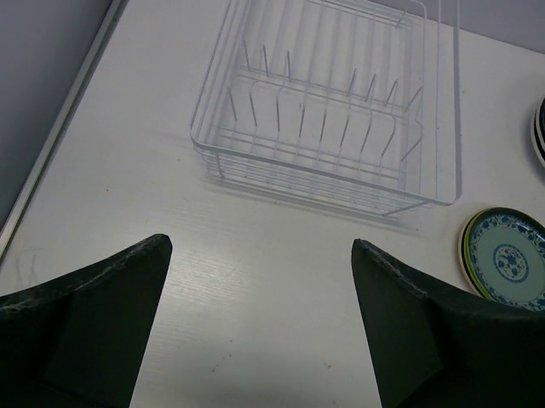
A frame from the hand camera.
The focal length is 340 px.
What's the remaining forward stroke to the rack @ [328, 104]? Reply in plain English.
Projected onto the approach axis, the distance from the fingertips to the rack @ [328, 104] comes to 14 inches.
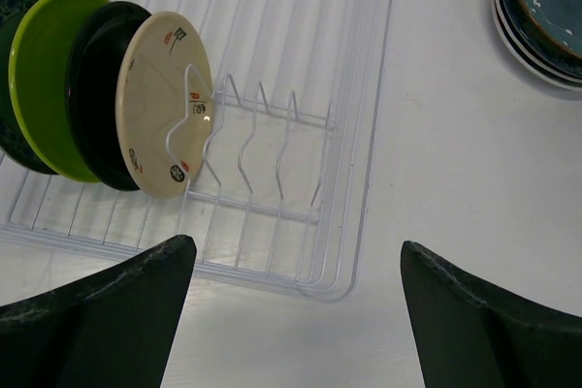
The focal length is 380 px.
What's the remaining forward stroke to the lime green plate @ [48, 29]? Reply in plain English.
Projected onto the approach axis, the distance from the fingertips to the lime green plate @ [48, 29] comes to 7 inches.
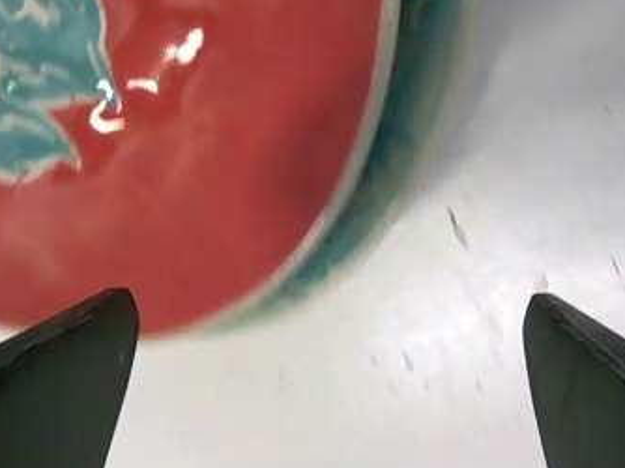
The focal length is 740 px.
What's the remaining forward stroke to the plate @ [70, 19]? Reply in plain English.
Projected onto the approach axis, the distance from the fingertips to the plate @ [70, 19] comes to 3 inches.
